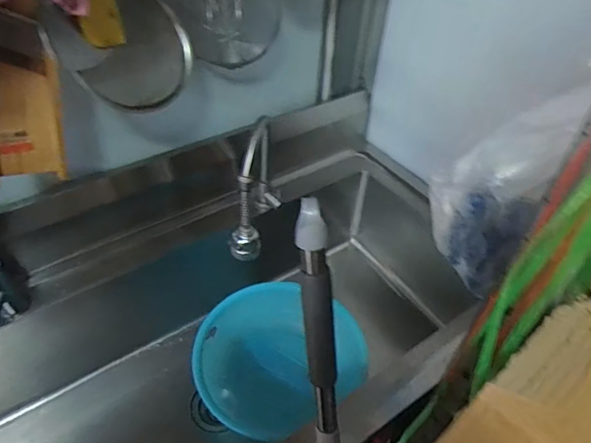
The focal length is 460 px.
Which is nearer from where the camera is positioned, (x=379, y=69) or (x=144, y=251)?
(x=144, y=251)

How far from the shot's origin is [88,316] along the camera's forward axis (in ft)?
3.030

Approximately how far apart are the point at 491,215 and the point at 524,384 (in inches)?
6.22

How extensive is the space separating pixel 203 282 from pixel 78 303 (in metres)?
0.280

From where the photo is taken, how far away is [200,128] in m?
0.948

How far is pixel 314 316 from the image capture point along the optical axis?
1.593 feet

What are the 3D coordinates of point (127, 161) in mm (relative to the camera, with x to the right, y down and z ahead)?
(-322, -115, 887)

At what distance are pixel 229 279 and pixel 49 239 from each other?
16.03 inches

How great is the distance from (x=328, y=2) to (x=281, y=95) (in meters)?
0.215

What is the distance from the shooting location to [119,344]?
1020 millimetres

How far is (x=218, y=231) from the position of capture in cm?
105.0

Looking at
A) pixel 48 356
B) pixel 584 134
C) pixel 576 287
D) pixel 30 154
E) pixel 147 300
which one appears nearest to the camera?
pixel 584 134

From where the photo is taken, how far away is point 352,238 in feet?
4.154

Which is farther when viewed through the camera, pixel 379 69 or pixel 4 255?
pixel 379 69

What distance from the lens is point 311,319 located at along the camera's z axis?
0.487 m

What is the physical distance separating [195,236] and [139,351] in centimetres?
27.6

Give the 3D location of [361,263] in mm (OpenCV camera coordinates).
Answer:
(183, 119, 1297)

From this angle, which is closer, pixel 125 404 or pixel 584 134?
pixel 584 134

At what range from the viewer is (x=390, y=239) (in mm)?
1193

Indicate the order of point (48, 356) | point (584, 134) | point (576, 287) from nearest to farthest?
point (584, 134), point (576, 287), point (48, 356)

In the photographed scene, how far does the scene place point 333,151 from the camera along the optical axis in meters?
1.189

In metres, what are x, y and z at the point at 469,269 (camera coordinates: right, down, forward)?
(0.189, 0.052, 0.507)

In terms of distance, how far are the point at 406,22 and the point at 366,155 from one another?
32.2cm
